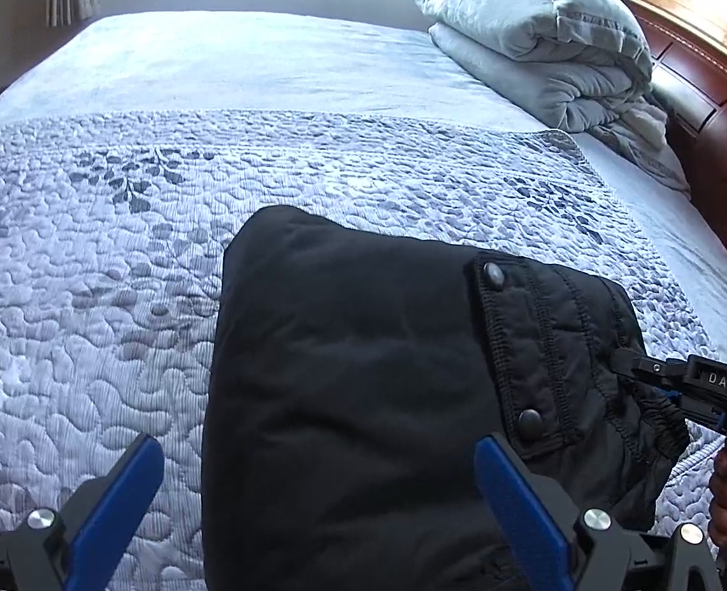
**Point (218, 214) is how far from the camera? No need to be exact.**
~36 cm

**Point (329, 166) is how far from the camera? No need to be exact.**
~47 cm

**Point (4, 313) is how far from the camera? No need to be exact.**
~22 cm

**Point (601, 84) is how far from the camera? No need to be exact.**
~83 cm

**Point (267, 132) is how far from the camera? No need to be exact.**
~51 cm

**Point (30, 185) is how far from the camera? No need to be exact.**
~33 cm

